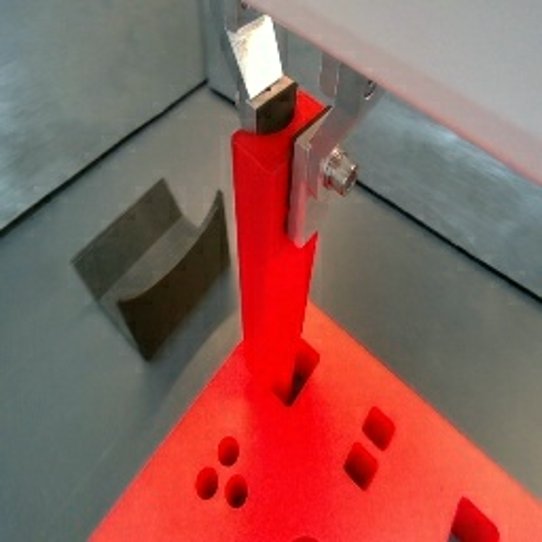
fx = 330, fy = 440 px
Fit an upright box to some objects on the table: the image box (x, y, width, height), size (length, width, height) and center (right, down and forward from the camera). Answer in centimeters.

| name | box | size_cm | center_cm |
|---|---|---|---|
| dark gray curved block | [74, 180, 155, 180] | [11.7, 10.3, 6.7] | [-11.8, -1.4, 32.7] |

